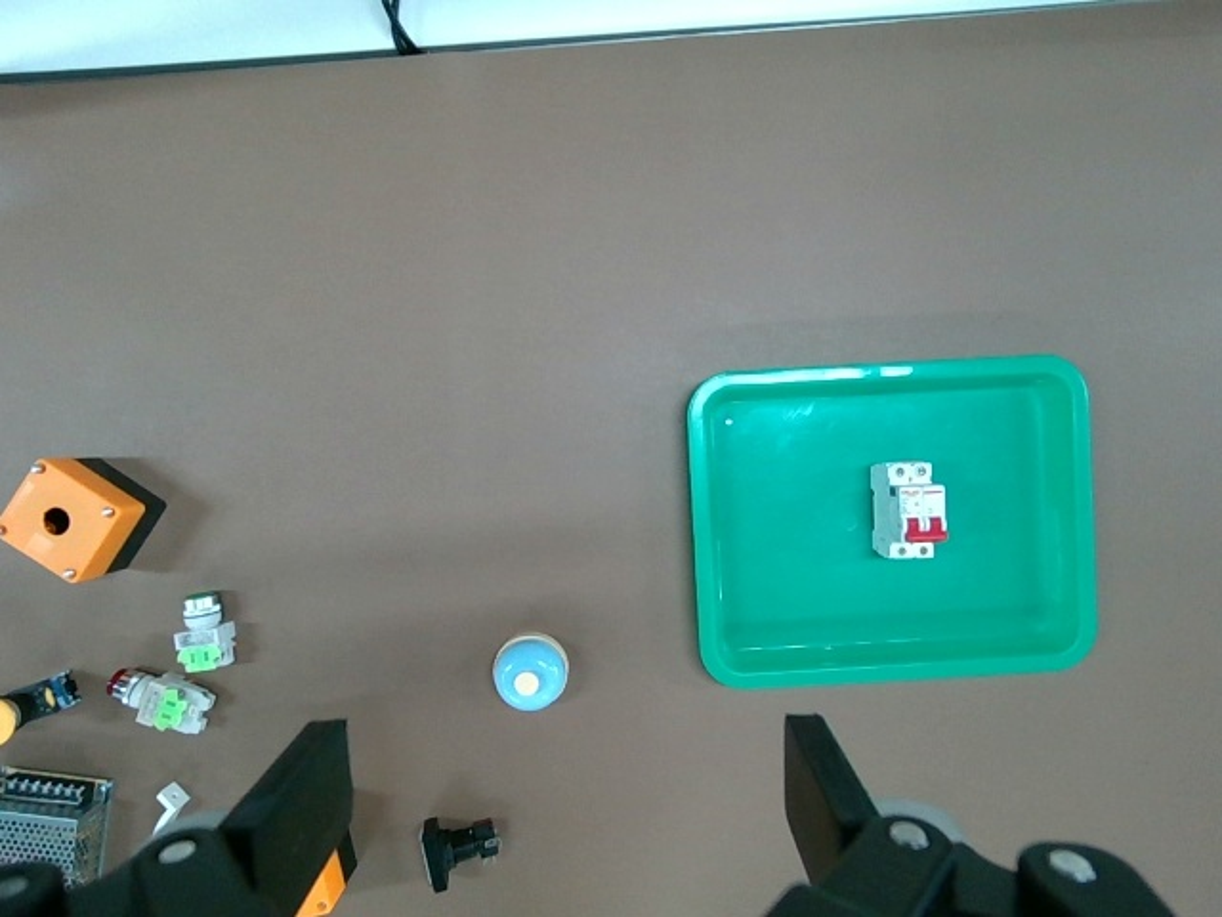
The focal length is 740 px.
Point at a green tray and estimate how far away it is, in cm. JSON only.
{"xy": [799, 606], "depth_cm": 64.2}
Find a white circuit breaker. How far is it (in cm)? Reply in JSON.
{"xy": [909, 505], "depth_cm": 57.5}
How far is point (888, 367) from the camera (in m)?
0.614
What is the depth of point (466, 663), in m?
0.645
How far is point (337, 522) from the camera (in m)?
0.640
